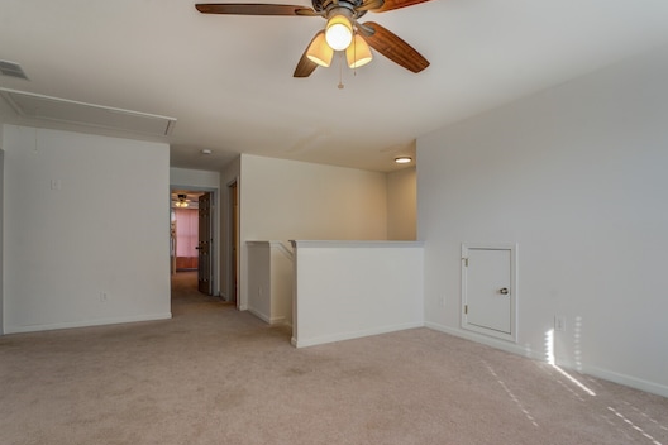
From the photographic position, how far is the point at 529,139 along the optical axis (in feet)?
10.2

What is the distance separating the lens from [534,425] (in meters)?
1.92

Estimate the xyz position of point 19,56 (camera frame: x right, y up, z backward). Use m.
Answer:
(-2.17, 1.15, -2.47)

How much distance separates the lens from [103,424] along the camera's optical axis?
1972mm

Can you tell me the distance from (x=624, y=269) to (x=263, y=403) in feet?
8.78

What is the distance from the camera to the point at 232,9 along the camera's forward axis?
1602mm

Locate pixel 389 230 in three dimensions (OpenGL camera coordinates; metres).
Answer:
(1.03, -0.16, -6.53)

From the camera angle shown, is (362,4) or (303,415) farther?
(303,415)

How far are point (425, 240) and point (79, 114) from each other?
156 inches

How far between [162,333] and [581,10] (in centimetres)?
453

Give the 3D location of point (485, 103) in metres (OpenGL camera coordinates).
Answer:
(1.40, 1.11, -3.24)

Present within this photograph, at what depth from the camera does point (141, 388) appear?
245 centimetres

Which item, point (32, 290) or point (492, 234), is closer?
point (492, 234)

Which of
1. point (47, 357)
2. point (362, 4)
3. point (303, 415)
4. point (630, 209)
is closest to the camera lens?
point (362, 4)

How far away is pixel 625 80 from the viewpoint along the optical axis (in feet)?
8.17

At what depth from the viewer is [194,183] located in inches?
249

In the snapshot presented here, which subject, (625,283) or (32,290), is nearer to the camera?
(625,283)

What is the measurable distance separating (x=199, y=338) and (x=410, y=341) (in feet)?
7.24

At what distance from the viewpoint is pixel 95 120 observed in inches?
150

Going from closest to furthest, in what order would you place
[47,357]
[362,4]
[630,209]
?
[362,4], [630,209], [47,357]

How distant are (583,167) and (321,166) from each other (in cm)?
386

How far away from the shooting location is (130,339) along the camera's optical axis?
3677 millimetres

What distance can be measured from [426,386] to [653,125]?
2.38 meters
